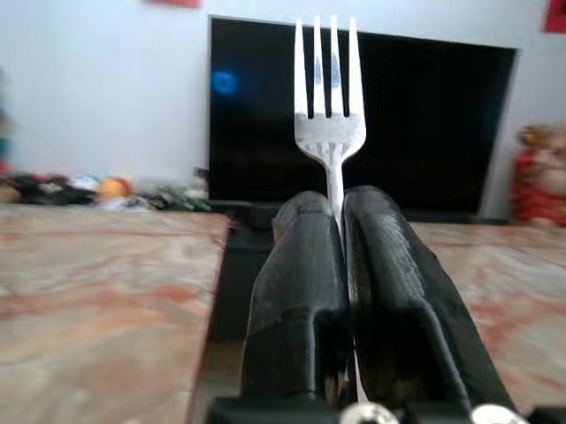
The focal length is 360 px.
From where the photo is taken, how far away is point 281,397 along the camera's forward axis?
0.058 metres

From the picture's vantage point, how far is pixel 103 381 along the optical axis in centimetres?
32.5

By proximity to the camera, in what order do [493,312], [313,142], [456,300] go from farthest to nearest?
[493,312] > [313,142] > [456,300]

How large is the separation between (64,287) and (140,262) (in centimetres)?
11.3

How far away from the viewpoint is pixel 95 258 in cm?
56.6

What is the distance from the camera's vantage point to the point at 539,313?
492mm

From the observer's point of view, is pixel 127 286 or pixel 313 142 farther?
pixel 127 286

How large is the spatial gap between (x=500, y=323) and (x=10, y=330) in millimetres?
580

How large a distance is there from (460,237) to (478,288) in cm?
29.7

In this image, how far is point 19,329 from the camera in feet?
1.272

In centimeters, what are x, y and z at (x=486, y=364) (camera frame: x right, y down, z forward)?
(3.7, 2.8, 6.4)

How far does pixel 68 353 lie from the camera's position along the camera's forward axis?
35.6 cm

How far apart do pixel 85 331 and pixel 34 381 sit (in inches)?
2.95

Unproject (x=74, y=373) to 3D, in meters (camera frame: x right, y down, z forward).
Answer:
(-0.195, 0.151, 0.332)

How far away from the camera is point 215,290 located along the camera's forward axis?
0.502 metres

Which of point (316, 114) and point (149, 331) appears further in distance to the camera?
point (149, 331)

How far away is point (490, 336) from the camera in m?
0.432

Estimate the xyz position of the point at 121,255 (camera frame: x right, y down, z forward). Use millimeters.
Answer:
(-266, 74, 584)

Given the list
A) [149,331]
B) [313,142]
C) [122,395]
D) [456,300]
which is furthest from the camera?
[149,331]

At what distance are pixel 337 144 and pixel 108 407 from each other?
0.309m

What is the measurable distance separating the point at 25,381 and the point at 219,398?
0.365 meters

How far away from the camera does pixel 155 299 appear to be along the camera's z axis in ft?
1.528
